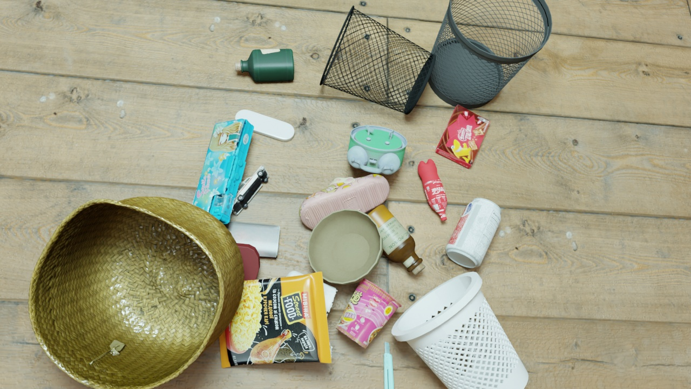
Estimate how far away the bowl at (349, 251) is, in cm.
98.3
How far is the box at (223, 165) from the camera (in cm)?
102.5
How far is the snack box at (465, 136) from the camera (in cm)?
115.7
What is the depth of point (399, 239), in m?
0.991
